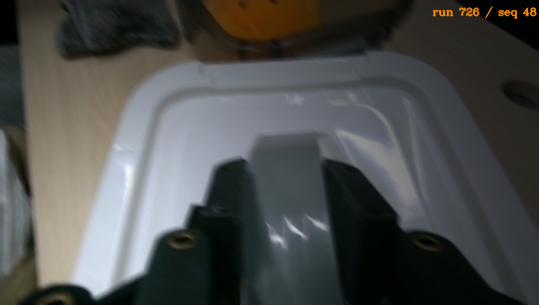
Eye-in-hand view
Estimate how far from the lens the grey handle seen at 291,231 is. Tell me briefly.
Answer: About 0.077 meters.
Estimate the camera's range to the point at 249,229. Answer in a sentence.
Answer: The point at 249,229 sits about 0.079 meters away.
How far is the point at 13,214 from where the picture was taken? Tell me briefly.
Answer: Roughly 0.352 meters.
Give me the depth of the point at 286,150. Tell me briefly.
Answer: Roughly 0.096 meters from the viewpoint.
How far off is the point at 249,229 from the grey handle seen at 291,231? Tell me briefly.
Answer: 0.010 meters or so.
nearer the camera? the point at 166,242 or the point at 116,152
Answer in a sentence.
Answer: The point at 166,242 is the nearer one.
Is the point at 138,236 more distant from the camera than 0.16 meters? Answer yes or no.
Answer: No.
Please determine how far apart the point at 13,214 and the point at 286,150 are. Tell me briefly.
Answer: Around 0.391 meters, point to point.
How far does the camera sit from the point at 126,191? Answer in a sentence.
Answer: The depth is 0.125 meters.
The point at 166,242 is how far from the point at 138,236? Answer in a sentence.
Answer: That's roughly 0.057 meters.
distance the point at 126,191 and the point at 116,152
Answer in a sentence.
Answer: That's roughly 0.027 meters.
